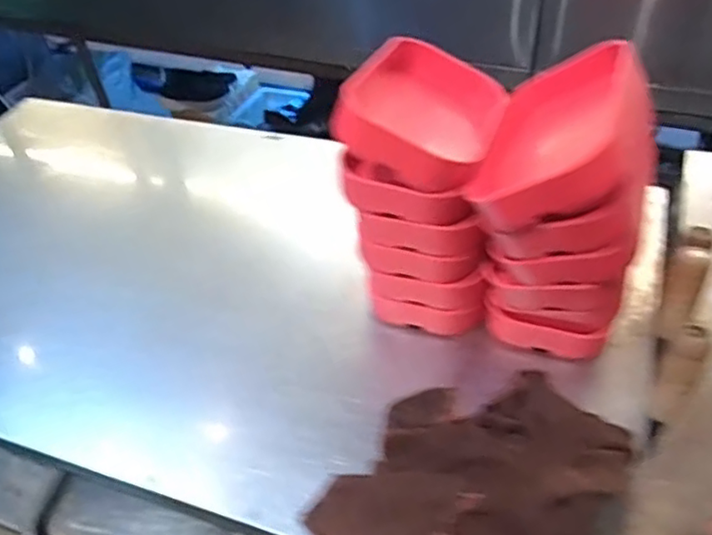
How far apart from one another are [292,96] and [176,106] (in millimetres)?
370

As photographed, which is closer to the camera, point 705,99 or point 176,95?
point 705,99

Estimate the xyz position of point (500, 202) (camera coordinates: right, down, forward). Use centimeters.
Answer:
(11.1, -5.0, 49.5)

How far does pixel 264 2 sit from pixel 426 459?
1.79 meters

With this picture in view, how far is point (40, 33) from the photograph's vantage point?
7.376ft

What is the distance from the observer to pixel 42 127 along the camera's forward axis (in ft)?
3.29

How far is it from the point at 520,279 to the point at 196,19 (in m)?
1.85

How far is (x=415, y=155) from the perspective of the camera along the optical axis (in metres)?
0.50

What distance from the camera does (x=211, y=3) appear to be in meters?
2.05

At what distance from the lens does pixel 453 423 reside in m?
0.55

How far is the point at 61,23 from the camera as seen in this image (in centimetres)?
223.3

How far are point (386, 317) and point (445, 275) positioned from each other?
3.65 inches

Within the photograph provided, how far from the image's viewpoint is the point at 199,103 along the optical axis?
204.3 centimetres

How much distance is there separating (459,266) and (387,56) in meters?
0.20

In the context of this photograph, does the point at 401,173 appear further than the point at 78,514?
No

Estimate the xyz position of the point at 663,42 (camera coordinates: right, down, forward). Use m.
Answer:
(0.788, -0.574, 1.672)

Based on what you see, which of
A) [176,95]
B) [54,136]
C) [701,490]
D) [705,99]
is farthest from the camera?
[176,95]

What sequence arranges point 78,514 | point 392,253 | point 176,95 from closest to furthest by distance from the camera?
point 392,253 → point 78,514 → point 176,95

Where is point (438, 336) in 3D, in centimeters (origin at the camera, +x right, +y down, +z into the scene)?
(8.4, 7.1, 64.1)

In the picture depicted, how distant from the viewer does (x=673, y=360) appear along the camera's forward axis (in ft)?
1.75

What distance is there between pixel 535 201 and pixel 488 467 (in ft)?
0.69

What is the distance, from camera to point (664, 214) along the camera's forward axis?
0.72 metres

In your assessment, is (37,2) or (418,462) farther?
(37,2)
